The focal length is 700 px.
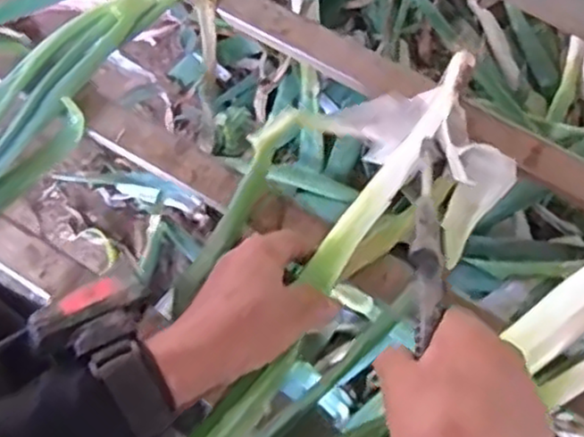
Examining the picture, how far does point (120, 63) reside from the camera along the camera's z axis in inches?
38.90

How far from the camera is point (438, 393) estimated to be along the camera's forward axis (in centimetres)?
39.1

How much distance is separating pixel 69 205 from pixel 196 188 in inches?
13.28

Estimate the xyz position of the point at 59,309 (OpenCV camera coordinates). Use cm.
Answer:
(-13.4, 5.1, 41.1)

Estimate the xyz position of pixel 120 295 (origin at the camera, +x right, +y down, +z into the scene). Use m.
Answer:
(-0.102, 0.045, 0.424)

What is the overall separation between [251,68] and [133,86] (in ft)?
0.579

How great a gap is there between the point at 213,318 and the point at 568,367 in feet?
1.099

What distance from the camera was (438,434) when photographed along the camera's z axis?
0.379 meters

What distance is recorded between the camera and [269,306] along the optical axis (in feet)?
1.428

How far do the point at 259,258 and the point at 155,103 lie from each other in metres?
0.580

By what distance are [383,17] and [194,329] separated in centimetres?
60.1

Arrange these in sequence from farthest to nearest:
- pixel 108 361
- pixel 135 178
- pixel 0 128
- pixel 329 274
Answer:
pixel 135 178
pixel 0 128
pixel 329 274
pixel 108 361

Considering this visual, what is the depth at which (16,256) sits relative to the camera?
2.117ft

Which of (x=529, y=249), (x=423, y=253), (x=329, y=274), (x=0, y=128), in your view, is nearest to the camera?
(x=423, y=253)

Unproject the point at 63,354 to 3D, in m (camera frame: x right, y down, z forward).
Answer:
(-0.130, 0.076, 0.408)

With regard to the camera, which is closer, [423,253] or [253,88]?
[423,253]

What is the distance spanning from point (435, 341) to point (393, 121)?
0.307 meters

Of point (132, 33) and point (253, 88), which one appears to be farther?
point (253, 88)

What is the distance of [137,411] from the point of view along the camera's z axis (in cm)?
40.4

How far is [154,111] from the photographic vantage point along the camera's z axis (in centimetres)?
99.4

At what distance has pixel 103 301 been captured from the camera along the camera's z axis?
41.8 cm

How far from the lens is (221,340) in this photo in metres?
0.420

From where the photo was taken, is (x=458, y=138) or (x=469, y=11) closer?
(x=458, y=138)
